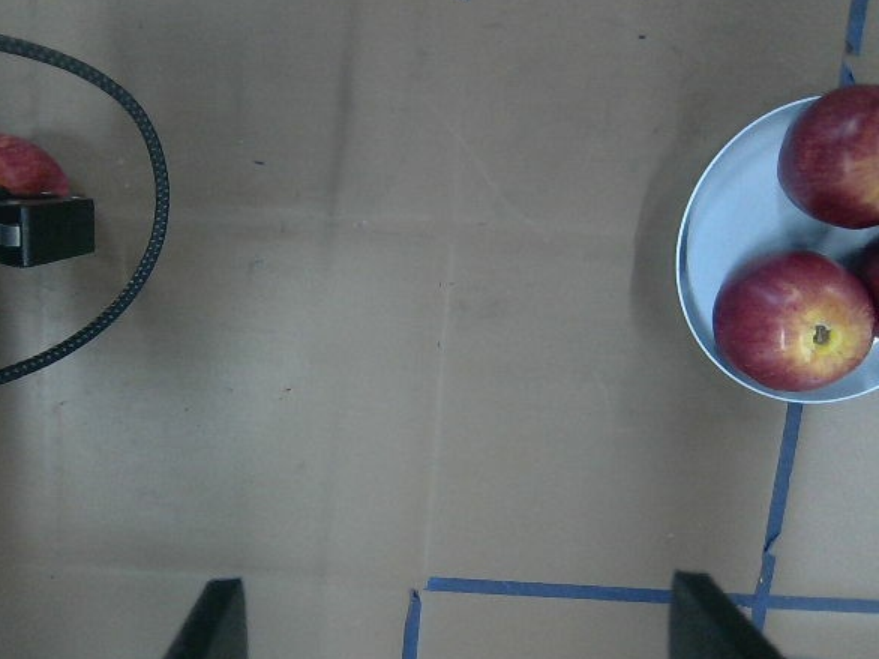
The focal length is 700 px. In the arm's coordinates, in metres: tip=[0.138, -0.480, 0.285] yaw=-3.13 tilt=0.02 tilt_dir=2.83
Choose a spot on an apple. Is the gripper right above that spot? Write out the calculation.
Apple: at (794, 317)
Where the gripper would land: (418, 385)
Error right in the picture ~ 0.200 m
Error up in the picture ~ 0.044 m
Picture right, in the arm's axes = (cos(yaw), sin(yaw)) = (cos(-3.13), sin(-3.13)) = (-1.000, -0.012)
Picture up, in the arm's axes = (-sin(yaw), cos(yaw)) = (0.012, -1.000)
Move = error right * picture right + error up * picture up = 0.200 * (-1.000, -0.012) + 0.044 * (0.012, -1.000) = (-0.199, -0.046) m
Goal = tip + move = (0.138, -0.480) + (-0.199, -0.046) = (-0.061, -0.526) m
Length of the move = sqrt((-0.199)**2 + (-0.046)**2) = 0.204 m
Lined up (within 0.02 m)? 0.204 >= 0.02, so no
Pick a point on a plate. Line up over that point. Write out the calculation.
Plate: at (740, 216)
Where the gripper would land: (418, 385)
Error right in the picture ~ 0.198 m
Error up in the picture ~ 0.101 m
Picture right, in the arm's axes = (cos(yaw), sin(yaw)) = (cos(-3.13), sin(-3.13)) = (-1.000, -0.012)
Picture up, in the arm's axes = (-sin(yaw), cos(yaw)) = (0.012, -1.000)
Move = error right * picture right + error up * picture up = 0.198 * (-1.000, -0.012) + 0.101 * (0.012, -1.000) = (-0.197, -0.103) m
Goal = tip + move = (0.138, -0.480) + (-0.197, -0.103) = (-0.059, -0.583) m
Length of the move = sqrt((-0.197)**2 + (-0.103)**2) = 0.222 m
Lined up before the move (within 0.02 m)? 0.222 >= 0.02, so no
